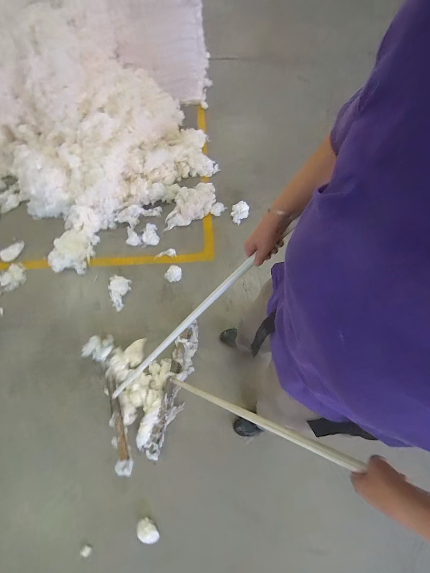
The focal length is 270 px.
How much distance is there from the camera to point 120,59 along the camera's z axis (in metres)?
1.65

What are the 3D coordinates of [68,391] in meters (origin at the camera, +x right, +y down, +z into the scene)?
(-0.687, 0.494, 1.277)

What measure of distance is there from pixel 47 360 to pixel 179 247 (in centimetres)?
87.1

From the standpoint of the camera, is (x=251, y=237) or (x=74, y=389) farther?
(x=74, y=389)

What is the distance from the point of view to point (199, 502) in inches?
43.65

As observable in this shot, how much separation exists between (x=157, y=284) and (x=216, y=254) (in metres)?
0.36

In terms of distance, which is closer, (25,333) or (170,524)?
(170,524)

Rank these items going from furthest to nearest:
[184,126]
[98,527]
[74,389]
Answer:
[184,126], [74,389], [98,527]

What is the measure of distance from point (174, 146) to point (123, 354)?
1.25 metres

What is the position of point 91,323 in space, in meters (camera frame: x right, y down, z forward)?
(-0.607, 0.180, 1.335)

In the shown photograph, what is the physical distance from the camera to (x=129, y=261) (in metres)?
1.48

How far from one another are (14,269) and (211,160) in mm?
1275

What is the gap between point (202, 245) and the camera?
5.174 ft

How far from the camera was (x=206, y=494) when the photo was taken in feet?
3.69

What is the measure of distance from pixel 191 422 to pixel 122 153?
1.43 meters

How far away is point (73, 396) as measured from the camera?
1.27 metres

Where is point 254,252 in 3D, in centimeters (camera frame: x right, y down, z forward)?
(8.7, -7.5, 60.6)

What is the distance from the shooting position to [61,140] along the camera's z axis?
1.53 m

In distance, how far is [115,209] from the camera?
1506mm

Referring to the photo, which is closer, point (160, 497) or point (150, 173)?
point (160, 497)

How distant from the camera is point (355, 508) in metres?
1.09

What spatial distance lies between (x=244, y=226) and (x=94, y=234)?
0.84 metres

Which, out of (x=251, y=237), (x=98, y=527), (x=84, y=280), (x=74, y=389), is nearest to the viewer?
(x=251, y=237)
